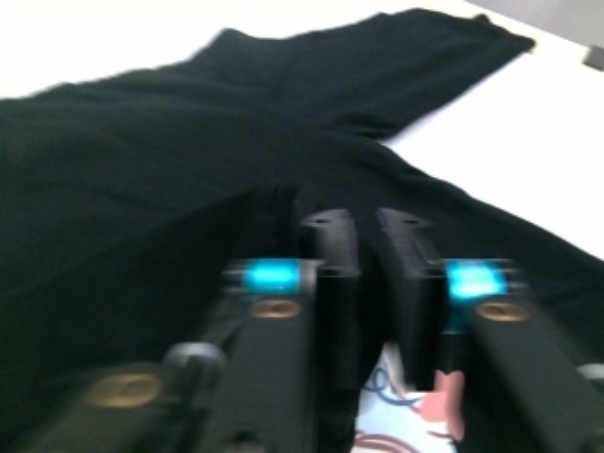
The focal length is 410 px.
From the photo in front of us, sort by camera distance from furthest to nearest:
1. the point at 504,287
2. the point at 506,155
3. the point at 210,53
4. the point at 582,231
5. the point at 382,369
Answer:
the point at 210,53, the point at 506,155, the point at 582,231, the point at 382,369, the point at 504,287

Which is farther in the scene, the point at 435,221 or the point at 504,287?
the point at 435,221

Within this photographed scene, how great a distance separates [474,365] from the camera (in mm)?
64

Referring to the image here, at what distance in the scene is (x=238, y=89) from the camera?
260mm

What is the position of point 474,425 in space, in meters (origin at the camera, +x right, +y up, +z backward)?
(0.028, -0.032, -0.064)

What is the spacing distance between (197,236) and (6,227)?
8.3 centimetres

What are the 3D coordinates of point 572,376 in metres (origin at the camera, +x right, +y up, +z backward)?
(0.036, -0.020, -0.052)

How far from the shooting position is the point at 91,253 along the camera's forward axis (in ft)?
0.60

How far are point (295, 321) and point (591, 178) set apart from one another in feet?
0.87

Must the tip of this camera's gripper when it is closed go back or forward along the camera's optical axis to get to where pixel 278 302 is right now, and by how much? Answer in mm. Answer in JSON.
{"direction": "back", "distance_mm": 40}

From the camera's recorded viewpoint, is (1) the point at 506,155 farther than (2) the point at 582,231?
Yes

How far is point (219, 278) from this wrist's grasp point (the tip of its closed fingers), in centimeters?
9.1

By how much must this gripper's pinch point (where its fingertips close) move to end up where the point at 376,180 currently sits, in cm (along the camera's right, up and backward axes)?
(2.5, 3.2, -11.1)

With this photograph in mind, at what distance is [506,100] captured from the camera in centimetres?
29.4

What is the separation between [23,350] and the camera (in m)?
0.16

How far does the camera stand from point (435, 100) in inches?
11.02

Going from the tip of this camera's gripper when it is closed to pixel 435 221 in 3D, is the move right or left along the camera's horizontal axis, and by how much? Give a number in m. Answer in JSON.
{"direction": "right", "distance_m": 0.053}

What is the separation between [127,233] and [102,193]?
0.03m

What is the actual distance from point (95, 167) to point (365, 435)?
18.0 cm

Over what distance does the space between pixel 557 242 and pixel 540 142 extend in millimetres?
99

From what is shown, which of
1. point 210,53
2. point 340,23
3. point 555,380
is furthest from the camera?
point 340,23

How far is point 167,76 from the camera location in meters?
0.26

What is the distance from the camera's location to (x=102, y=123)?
0.759 ft

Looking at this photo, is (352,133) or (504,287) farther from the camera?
(352,133)

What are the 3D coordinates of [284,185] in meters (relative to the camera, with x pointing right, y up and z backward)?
(-0.009, 0.021, -0.216)

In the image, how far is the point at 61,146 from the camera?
0.715 feet

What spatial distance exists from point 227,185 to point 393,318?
15.0 centimetres
